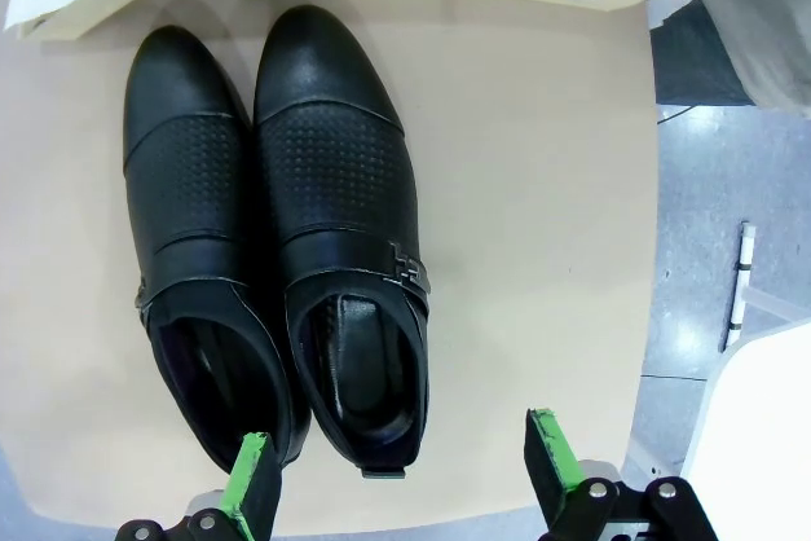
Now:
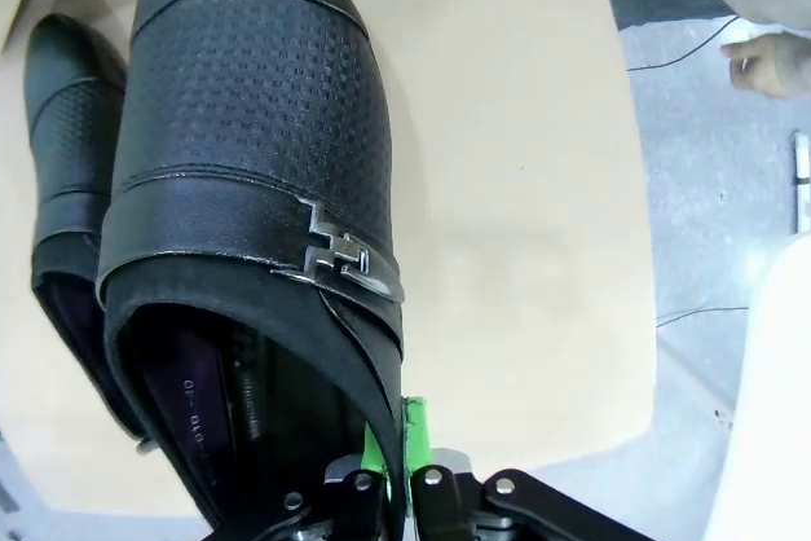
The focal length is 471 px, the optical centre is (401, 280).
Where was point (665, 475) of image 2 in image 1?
hidden
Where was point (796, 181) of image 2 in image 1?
[737, 267]
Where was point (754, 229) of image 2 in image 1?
[692, 307]
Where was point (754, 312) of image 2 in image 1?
[709, 396]
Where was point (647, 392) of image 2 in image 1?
[621, 451]
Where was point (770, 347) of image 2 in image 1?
[717, 423]
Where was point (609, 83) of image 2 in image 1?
[644, 213]
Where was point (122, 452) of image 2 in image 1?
[146, 469]
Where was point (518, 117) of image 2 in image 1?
[575, 230]
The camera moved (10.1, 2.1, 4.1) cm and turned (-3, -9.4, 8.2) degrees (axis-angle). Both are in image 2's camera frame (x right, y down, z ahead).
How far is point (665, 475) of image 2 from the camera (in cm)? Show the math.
Match in image 1: hidden, so can't triangulate
Depth: about 137.8 cm
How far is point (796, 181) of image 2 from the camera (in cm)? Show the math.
Match in image 1: (737, 267)
Lens distortion: too large to triangulate
Depth: about 110.0 cm
